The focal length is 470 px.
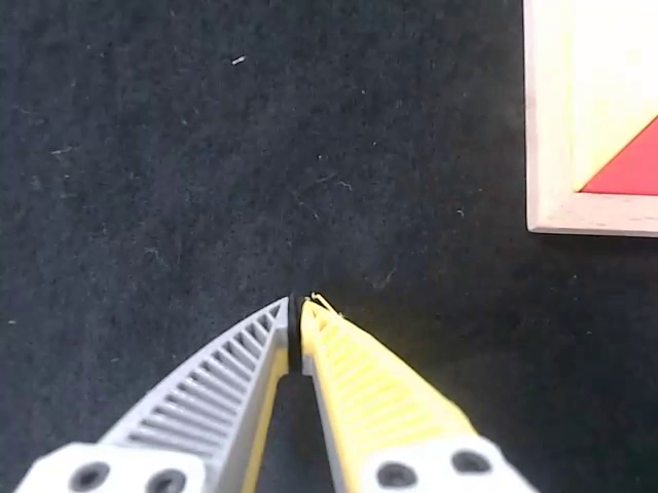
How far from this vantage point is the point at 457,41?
0.146 m

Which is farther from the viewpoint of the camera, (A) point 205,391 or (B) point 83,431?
(B) point 83,431

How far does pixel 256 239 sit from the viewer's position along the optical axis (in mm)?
142

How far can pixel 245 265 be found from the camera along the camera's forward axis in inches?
5.57

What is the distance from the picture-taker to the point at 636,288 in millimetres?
134

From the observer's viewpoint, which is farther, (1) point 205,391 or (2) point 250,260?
(2) point 250,260

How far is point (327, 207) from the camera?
0.142m

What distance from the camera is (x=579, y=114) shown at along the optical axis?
140mm

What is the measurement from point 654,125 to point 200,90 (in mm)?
137

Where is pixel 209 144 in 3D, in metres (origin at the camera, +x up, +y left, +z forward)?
(0.030, 0.034, 0.145)

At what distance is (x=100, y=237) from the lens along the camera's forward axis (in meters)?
0.144

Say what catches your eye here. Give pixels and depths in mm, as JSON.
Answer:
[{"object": "tray", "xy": [544, 123], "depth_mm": 140}]

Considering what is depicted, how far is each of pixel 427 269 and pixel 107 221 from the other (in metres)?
0.098

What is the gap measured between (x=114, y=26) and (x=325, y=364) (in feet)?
0.414

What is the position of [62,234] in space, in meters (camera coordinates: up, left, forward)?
(0.002, 0.079, 0.145)

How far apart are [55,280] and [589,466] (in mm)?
166

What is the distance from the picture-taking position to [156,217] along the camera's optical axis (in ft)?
0.472
